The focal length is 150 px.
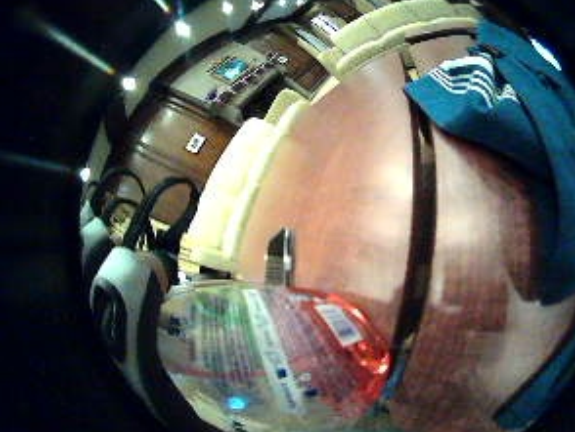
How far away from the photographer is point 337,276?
0.145 metres

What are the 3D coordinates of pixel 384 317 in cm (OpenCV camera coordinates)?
(7.3, 8.2, 8.4)

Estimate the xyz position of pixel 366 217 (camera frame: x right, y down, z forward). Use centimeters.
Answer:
(7.8, 0.2, 13.3)

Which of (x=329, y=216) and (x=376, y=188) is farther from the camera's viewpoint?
(x=329, y=216)

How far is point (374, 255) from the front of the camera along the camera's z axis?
0.113 m

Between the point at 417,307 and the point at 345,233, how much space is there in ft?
0.337

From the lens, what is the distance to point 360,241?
0.132 m

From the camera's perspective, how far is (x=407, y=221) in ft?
0.307

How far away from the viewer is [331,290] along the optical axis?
0.146 meters

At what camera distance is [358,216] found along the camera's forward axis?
143 mm

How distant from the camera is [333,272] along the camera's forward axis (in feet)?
0.496

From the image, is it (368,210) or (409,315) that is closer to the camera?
(409,315)

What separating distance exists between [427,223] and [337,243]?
9.6 cm

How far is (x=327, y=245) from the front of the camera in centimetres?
17.3

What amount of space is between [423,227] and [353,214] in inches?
2.95

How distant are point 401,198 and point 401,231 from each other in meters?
0.030

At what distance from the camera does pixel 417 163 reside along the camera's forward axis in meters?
0.096

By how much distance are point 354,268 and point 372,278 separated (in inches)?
0.87

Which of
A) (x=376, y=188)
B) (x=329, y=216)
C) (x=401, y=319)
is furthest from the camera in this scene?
(x=329, y=216)

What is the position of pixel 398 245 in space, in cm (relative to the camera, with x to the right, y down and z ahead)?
(8.7, 2.4, 9.6)

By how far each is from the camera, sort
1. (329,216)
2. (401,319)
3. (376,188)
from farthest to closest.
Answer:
1. (329,216)
2. (376,188)
3. (401,319)

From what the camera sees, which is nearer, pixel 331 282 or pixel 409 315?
pixel 409 315

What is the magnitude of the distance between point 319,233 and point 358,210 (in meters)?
0.065
